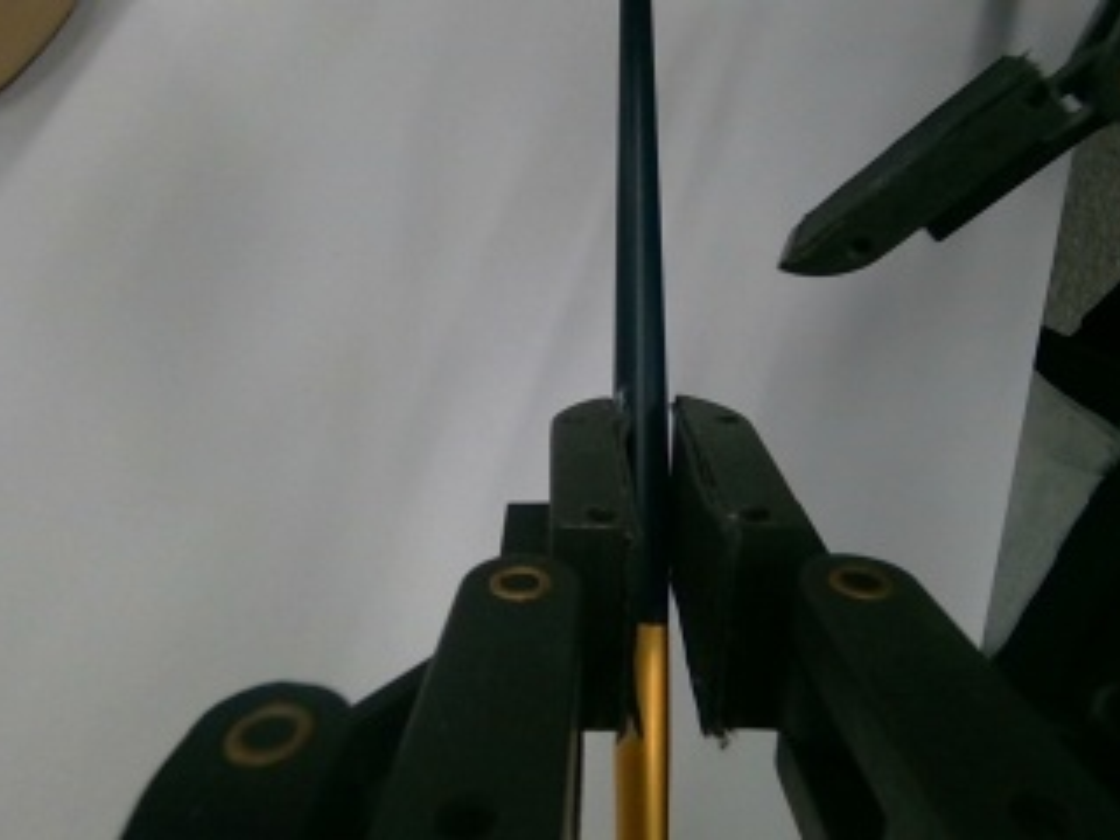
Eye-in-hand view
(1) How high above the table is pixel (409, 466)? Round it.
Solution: 0 centimetres
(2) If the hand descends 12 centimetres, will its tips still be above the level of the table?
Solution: no
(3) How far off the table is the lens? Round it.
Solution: 19 centimetres
